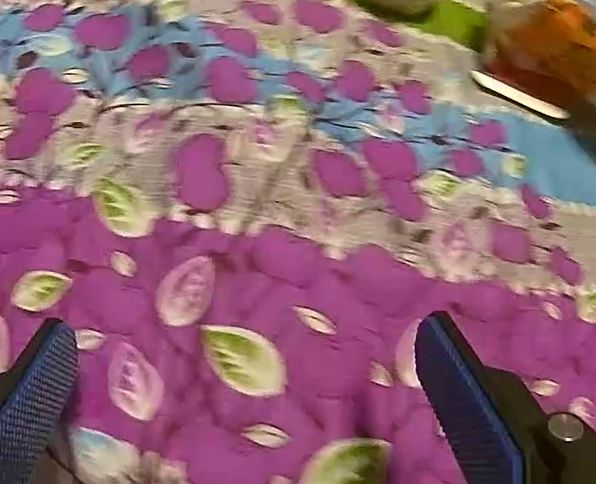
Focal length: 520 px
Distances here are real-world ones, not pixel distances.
Operator: What's the straight distance from pixel x=194, y=407 over to pixel x=18, y=449? Use a full sentence.
Robot: The actual distance between pixel x=194, y=407 and pixel x=18, y=449 is close to 6.5 cm.
Operator: what is distance of pixel x=332, y=401 to the camera
Use a full sentence.
Robot: From the lens, pixel x=332, y=401 is about 15.3 cm away.
Operator: Could you tell me how far apart pixel x=89, y=218 and pixel x=7, y=184 really are? Use a full sentence.
Robot: A string stretched from pixel x=89, y=218 to pixel x=7, y=184 would measure 3.4 cm.
Operator: Report the depth value at pixel x=538, y=474. Use a full sentence.
Robot: From the viewpoint of this photo, pixel x=538, y=474 is 7.2 cm away.
